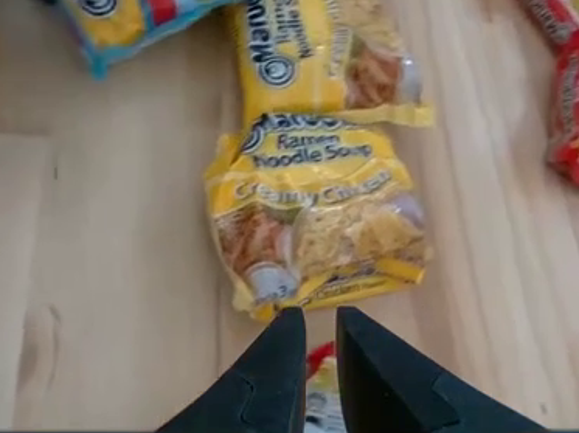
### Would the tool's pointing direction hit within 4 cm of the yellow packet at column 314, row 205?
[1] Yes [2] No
1

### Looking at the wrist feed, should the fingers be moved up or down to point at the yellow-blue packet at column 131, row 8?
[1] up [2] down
1

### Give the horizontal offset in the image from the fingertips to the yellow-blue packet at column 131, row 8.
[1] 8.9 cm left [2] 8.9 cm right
1

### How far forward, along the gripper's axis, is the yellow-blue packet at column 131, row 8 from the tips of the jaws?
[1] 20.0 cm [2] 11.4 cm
1

